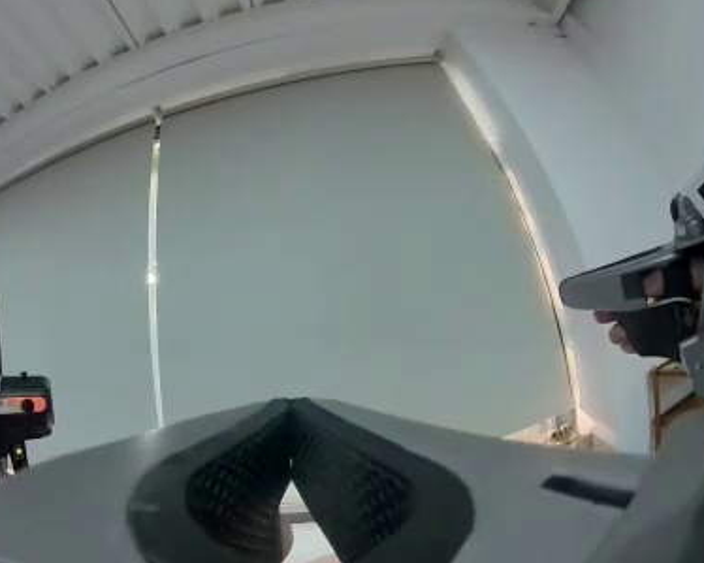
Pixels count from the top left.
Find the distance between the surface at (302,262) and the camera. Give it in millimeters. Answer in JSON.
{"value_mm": 1158}
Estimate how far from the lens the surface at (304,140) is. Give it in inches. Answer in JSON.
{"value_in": 51}
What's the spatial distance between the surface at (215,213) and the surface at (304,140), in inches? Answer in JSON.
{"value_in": 23}
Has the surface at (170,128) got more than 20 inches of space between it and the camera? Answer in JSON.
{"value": true}
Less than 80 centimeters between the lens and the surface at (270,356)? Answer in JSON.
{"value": false}
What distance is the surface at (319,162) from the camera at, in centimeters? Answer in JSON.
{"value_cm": 127}
